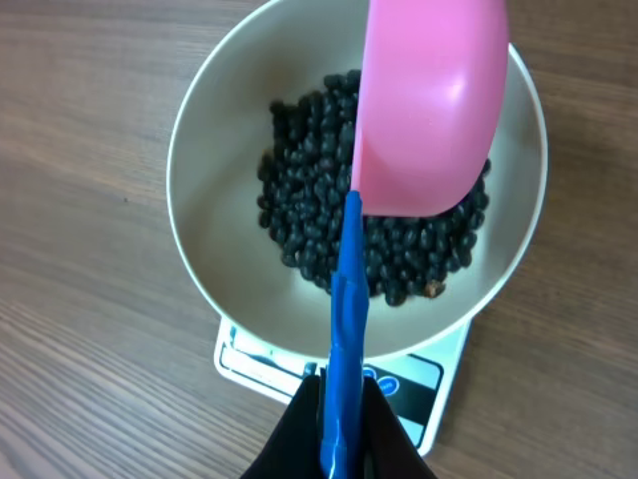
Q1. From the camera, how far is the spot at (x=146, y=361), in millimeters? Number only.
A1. 337

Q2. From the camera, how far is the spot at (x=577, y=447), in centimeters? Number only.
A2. 23.4

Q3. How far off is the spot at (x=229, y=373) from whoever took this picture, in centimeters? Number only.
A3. 29.3

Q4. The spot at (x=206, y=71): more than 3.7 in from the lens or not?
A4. yes

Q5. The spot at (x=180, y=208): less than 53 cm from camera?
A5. yes

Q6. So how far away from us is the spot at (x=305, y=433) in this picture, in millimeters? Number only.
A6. 67

